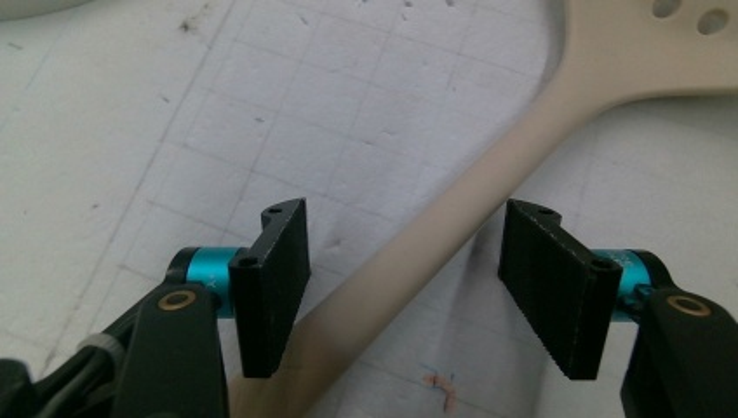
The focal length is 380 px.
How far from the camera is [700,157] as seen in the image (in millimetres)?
115

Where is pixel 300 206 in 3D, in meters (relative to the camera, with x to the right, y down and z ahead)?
(-0.016, -0.001, 0.088)

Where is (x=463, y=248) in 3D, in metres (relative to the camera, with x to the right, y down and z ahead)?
(0.027, 0.011, 0.110)

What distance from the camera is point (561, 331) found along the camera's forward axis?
70 mm

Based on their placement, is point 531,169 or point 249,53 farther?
point 249,53

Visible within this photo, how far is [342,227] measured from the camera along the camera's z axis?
0.112 metres

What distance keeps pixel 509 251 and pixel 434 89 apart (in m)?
0.059

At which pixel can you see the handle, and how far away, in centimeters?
(496,178), 9.7 centimeters

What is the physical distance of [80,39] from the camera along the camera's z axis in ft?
0.419

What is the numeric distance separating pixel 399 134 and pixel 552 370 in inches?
3.14

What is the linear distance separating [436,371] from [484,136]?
0.071 metres

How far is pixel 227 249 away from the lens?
0.249 ft

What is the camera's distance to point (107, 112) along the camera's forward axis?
0.398ft

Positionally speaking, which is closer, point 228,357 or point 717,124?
point 228,357

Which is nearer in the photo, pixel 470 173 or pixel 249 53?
pixel 470 173

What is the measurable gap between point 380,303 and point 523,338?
0.133 feet

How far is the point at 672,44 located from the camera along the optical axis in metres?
0.102

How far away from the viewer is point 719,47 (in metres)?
0.101
